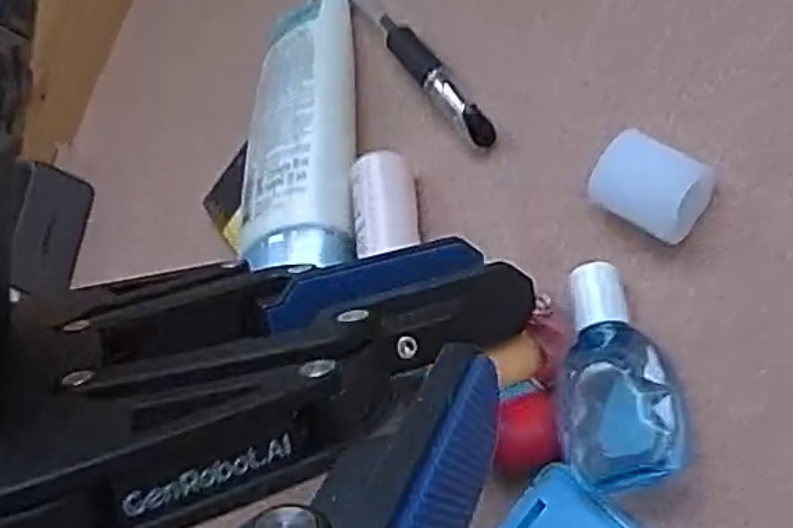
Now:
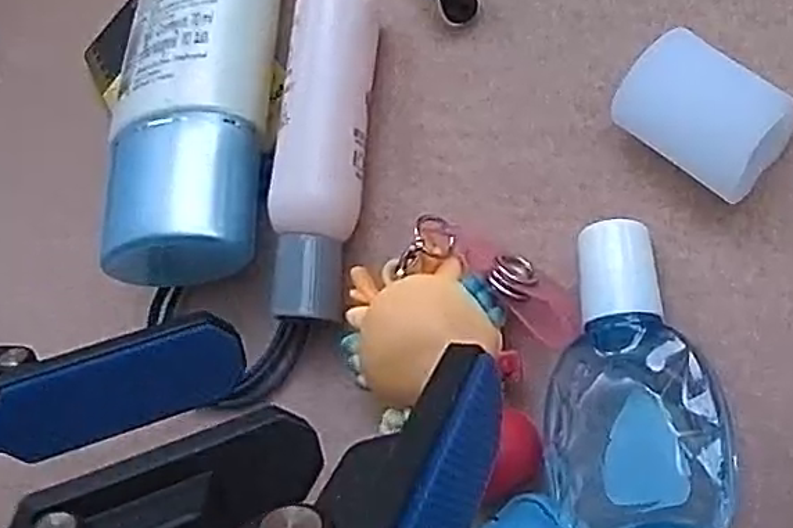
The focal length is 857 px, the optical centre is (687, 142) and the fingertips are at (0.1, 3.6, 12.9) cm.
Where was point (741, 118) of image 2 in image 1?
[674, 186]
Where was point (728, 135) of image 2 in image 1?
[666, 198]
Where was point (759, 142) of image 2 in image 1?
[683, 198]
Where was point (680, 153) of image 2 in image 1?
[636, 215]
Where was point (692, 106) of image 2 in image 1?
[642, 182]
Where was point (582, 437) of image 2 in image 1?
[585, 416]
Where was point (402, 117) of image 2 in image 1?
[453, 217]
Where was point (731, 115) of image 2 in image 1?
[668, 185]
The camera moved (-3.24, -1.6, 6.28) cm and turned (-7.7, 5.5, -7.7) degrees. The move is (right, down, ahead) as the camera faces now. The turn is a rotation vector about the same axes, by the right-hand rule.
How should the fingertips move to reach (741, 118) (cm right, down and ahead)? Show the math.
Match in image 1: (674, 186)
Lens distortion: small
Without the rotation = (674, 186) rotated by (7.7, -5.5, 7.7) degrees = (593, 63)
Shift in x = 593 - 741 = -148 px
Pixels from centre = 593 - 687 = -94 px
Depth = (focal length × move right - pixels from centre × move ahead) / shift = (857 × (-3.24) - (-94) × 6.28) / (-148) = (-2776.68 - (-590.32)) / (-148) = -2186.36 / (-148) = 14.8 cm
Right of the camera = (x - centre x) × depth / focal length = (741 - 687) × 14.8 / 857 = 0.9 cm
Down from the camera = (y - centre y) × depth / focal length = (118 - 142) × 14.8 / 857 = -0.4 cm
From the fingertips = (right, down, depth) - fingertips = (0.9, -0.4, 14.8) - (0.1, 3.6, 12.9) = (0.8, -4.0, 1.9) cm
Is that point where the fingertips would close? no
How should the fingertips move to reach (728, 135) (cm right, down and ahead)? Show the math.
Match in image 1: (666, 198)
Lens distortion: small
Without the rotation = (666, 198) rotated by (7.7, -5.5, 7.7) degrees = (584, 74)
Shift in x = 584 - 728 = -144 px
Pixels from centre = 584 - 687 = -103 px
Depth = (focal length × move right - pixels from centre × move ahead) / shift = (857 × (-3.24) - (-103) × 6.28) / (-144) = (-2776.68 - (-646.84)) / (-144) = -2129.84 / (-144) = 14.8 cm
Right of the camera = (x - centre x) × depth / focal length = (728 - 687) × 14.8 / 857 = 0.7 cm
Down from the camera = (y - centre y) × depth / focal length = (135 - 142) × 14.8 / 857 = -0.1 cm
From the fingertips = (right, down, depth) - fingertips = (0.7, -0.1, 14.8) - (0.1, 3.6, 12.9) = (0.6, -3.7, 1.9) cm
Is that point where the fingertips would close? no
